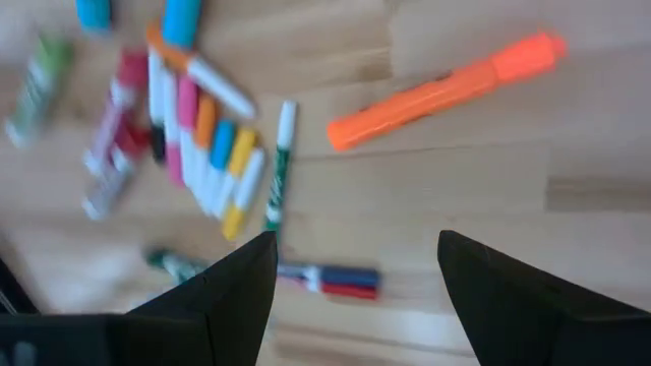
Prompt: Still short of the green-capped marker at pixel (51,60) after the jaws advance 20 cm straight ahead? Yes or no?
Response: no

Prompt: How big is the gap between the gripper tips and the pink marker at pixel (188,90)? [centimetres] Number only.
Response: 17.5

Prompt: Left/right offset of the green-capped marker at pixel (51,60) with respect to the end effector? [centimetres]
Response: 21.6 left

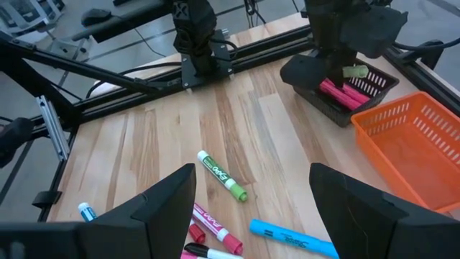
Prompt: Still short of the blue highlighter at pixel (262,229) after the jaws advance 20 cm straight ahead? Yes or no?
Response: no

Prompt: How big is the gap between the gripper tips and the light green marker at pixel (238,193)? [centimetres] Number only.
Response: 25.8

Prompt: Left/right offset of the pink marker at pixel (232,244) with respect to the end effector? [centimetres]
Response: 0.8 left

